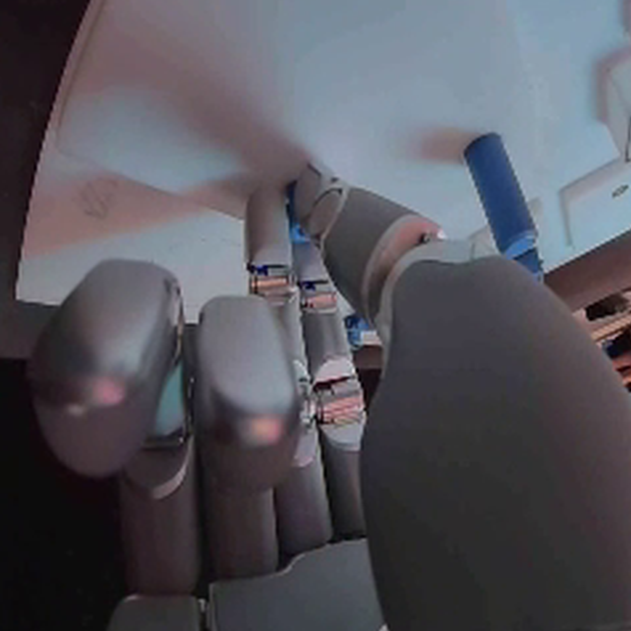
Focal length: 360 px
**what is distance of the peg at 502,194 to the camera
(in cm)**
11.5 cm

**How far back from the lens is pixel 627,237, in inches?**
11.3 in

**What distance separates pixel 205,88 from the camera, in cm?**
10.0 cm

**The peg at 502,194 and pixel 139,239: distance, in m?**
0.159 m

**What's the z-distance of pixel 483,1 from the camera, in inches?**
3.3 in

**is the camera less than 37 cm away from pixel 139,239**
Yes

